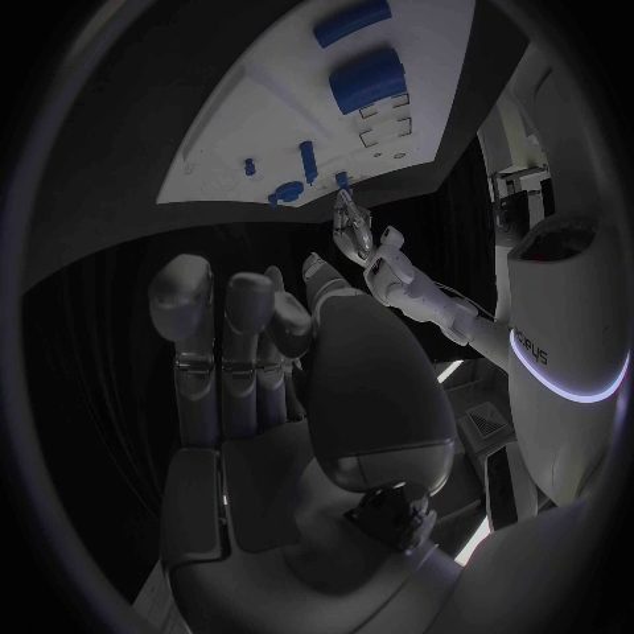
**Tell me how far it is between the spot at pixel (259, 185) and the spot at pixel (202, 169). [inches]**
Approx. 5.0 in.

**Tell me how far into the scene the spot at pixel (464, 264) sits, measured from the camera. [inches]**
Approx. 43.8 in.

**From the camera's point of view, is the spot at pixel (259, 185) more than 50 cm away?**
No.

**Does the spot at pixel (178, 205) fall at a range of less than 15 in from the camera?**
Yes.

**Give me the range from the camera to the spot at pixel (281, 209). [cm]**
Approx. 50.0 cm.

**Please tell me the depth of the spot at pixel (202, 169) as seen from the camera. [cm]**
Approx. 17.6 cm.

